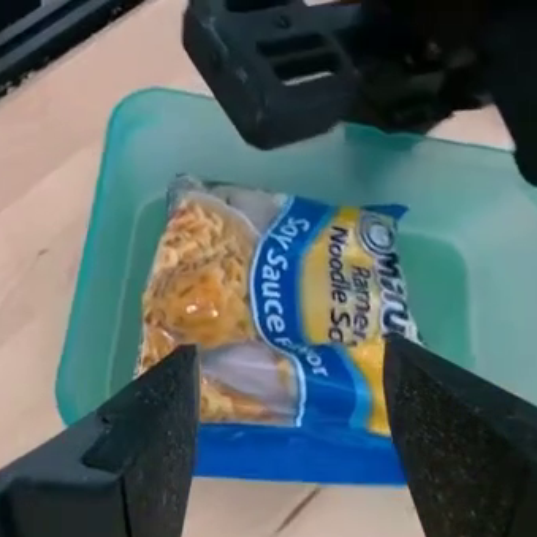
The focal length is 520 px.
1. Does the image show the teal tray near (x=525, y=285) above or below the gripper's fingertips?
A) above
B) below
A) above
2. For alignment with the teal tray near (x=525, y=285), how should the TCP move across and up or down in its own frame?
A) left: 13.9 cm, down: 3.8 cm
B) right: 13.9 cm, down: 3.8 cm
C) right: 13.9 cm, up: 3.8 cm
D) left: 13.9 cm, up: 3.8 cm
B) right: 13.9 cm, down: 3.8 cm
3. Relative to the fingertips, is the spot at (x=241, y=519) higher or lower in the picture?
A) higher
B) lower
B) lower
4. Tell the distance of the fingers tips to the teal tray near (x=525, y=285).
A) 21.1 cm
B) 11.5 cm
A) 21.1 cm
